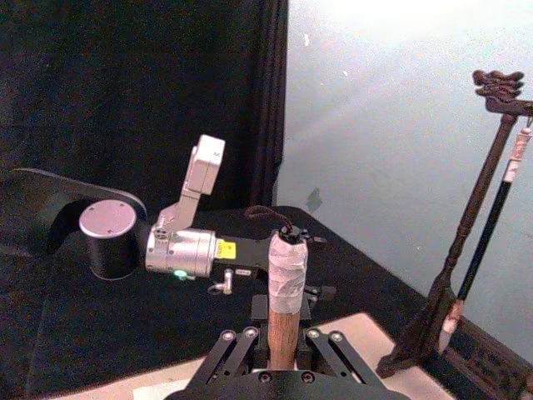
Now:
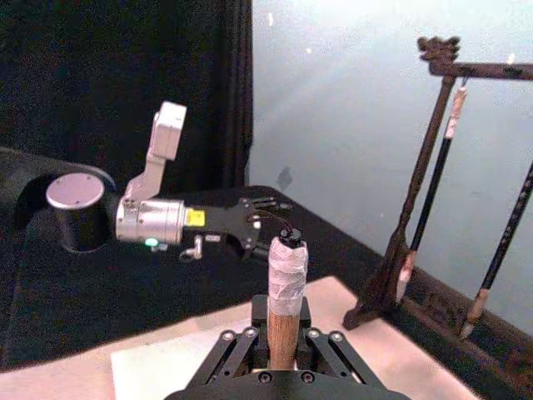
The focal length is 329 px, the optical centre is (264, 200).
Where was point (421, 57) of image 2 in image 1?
[477, 92]
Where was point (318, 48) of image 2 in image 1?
[355, 72]
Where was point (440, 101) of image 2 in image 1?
[498, 140]
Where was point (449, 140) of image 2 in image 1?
[508, 183]
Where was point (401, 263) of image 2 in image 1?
[446, 311]
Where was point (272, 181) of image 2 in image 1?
[301, 202]
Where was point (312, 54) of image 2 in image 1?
[349, 77]
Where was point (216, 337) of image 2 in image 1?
hidden
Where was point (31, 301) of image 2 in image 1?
[58, 323]
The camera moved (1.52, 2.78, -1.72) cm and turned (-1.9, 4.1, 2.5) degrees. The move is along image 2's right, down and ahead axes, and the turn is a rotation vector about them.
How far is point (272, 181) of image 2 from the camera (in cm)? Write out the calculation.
In image 1: (301, 202)
Lens distortion: small
With the camera's turn undone = (301, 202) rotated by (1.9, -4.1, -2.5) degrees = (277, 190)
Parallax in y = 190 - 181 = 9 px, too small to triangulate
Depth: about 98.0 cm
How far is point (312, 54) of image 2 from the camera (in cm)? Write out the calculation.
In image 1: (349, 77)
Lens distortion: small
With the camera's turn undone = (349, 77) rotated by (1.9, -4.1, -2.5) degrees = (320, 63)
Parallax in y = 63 - 54 = 9 px, too small to triangulate
Depth: about 75.6 cm
